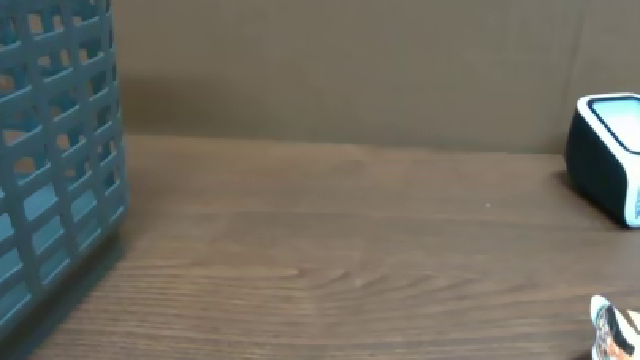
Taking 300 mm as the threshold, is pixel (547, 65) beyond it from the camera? yes
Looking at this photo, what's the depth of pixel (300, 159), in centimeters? around 60.0 cm
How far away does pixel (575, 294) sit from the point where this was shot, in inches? around 14.4 in
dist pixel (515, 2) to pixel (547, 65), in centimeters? around 7.9 cm
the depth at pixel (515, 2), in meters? around 0.540 m
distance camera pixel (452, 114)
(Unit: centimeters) around 61.1 cm
